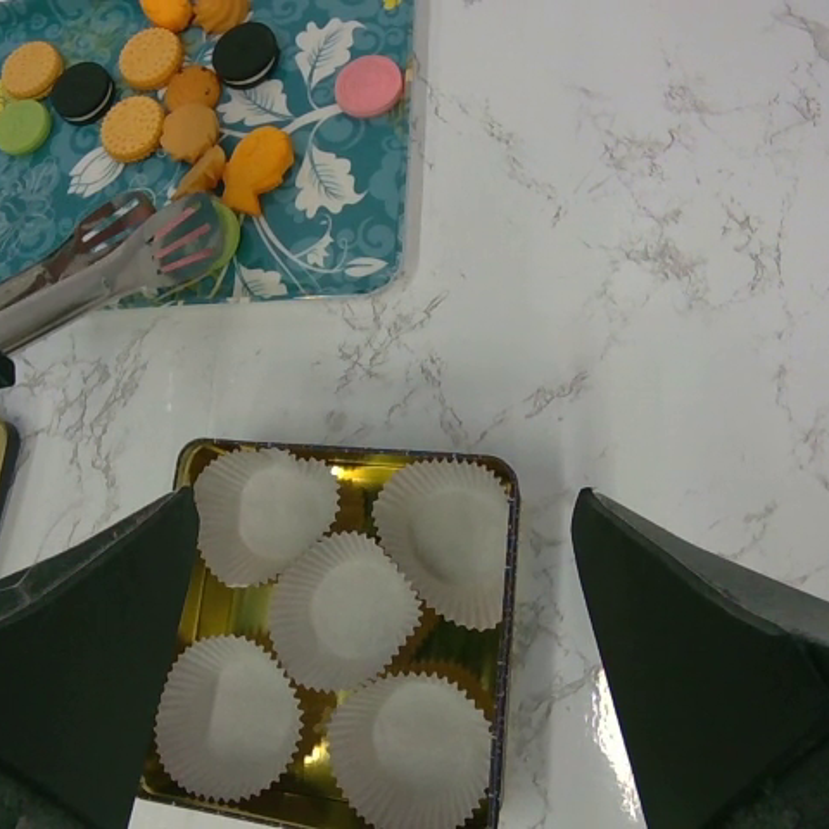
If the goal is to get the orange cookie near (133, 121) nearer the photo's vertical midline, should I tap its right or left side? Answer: Left.
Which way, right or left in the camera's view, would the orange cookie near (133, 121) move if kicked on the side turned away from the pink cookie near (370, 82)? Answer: Right.
